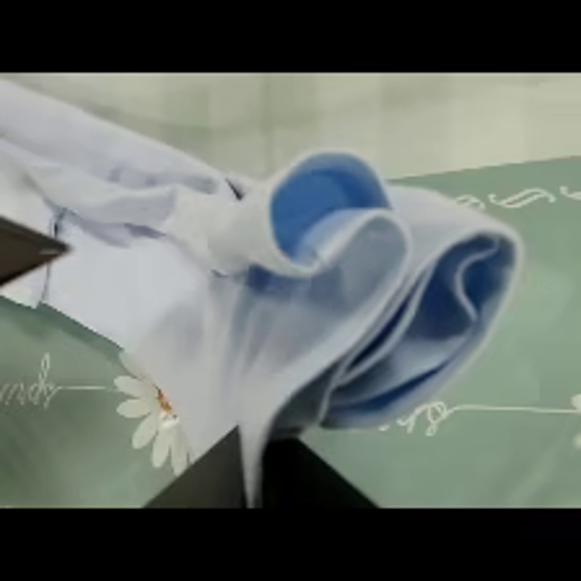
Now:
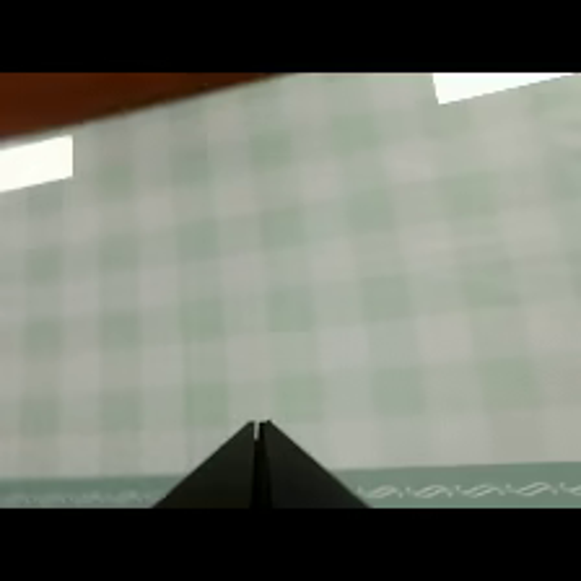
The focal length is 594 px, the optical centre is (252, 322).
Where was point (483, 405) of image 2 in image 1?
out of view
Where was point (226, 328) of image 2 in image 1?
out of view
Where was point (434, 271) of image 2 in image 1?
out of view
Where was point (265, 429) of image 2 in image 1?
on the gripper
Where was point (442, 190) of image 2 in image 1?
out of view
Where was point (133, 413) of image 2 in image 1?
[198, 98]
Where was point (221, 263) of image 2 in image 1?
out of view
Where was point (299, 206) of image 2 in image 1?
out of view
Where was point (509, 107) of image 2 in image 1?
out of view
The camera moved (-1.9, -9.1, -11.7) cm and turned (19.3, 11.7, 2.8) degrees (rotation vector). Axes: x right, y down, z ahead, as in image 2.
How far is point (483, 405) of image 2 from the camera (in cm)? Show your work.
Match in image 1: out of view, so can't triangulate
Depth ≈ 45.8 cm
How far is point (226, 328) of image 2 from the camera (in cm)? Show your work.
Match in image 1: out of view, so can't triangulate
Depth ≈ 53.2 cm
